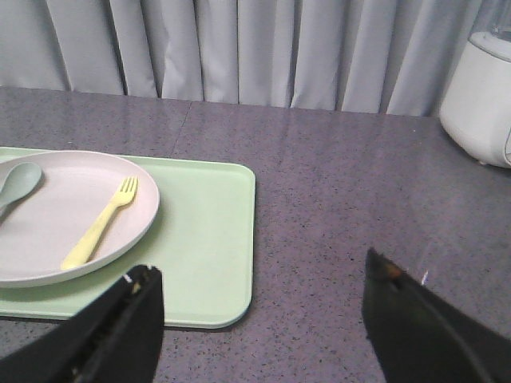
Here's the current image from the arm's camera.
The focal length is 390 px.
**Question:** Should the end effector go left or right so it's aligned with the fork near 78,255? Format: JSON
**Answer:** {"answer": "left"}

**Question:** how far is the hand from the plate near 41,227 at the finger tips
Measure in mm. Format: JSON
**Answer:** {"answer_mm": 394}

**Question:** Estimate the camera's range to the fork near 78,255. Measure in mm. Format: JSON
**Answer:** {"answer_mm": 389}

